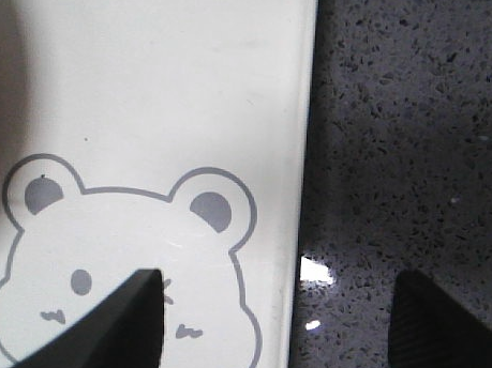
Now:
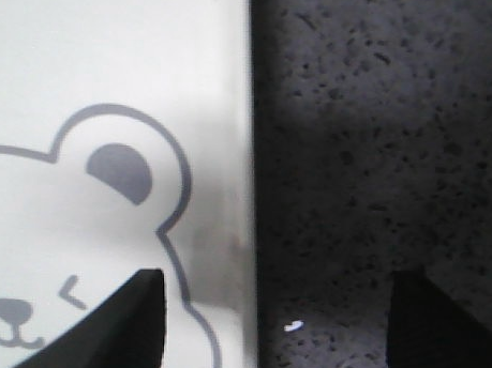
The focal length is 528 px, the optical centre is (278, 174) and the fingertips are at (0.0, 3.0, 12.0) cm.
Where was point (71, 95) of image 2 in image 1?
[187, 160]
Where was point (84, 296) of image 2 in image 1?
[172, 295]
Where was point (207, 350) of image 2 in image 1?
[252, 337]
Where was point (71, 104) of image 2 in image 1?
[186, 166]
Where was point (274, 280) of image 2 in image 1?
[302, 291]
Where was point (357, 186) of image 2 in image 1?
[362, 229]
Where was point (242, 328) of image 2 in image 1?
[279, 322]
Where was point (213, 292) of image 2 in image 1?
[261, 295]
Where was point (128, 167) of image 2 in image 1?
[216, 207]
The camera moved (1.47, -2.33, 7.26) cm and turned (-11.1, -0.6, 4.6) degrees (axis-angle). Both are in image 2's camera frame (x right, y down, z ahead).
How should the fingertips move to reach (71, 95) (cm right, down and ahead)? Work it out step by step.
Match in image 1: (187, 160)
Lens distortion: small
Corrected for the turn = (187, 160) rotated by (11.1, 0.6, -4.6) degrees = (186, 63)
Parallax in x = 186 - 71 = 115 px
Pixels from centre = 186 - 278 = -92 px
Depth = (focal length × move right - pixels from centre × move ahead) / parallax = (528 × 1.47 - (-92) × 7.26) / 115 = (776.16 - (-667.92)) / 115 = 1444.08 / 115 = 12.6 cm
Right of the camera = (x - centre x) × depth / focal length = (71 - 278) × 12.6 / 528 = -4.9 cm
Down from the camera = (y - centre y) × depth / focal length = (95 - 174) × 12.6 / 528 = -1.9 cm
Offset = (right, down, depth) - fingertips = (-4.9, -1.9, 12.6) - (0.0, 3.0, 12.0) = (-4.9, -4.9, 0.6) cm
Would closing now pinch that exact spot? no
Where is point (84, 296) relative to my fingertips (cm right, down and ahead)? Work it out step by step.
Match in image 1: (172, 295)
Lens distortion: small
Corrected for the turn = (172, 295) rotated by (11.1, 0.6, -4.6) degrees = (186, 198)
Parallax in x = 186 - 84 = 102 px
Pixels from centre = 186 - 278 = -92 px
Depth = (focal length × move right - pixels from centre × move ahead) / parallax = (528 × 1.47 - (-92) × 7.26) / 102 = (776.16 - (-667.92)) / 102 = 1444.08 / 102 = 14.2 cm
Right of the camera = (x - centre x) × depth / focal length = (84 - 278) × 14.2 / 528 = -5.2 cm
Down from the camera = (y - centre y) × depth / focal length = (296 - 174) × 14.2 / 528 = 3.3 cm
Offset = (right, down, depth) - fingertips = (-5.2, 3.3, 14.2) - (0.0, 3.0, 12.0) = (-5.2, 0.3, 2.2) cm
Would closing now pinch that exact spot? no
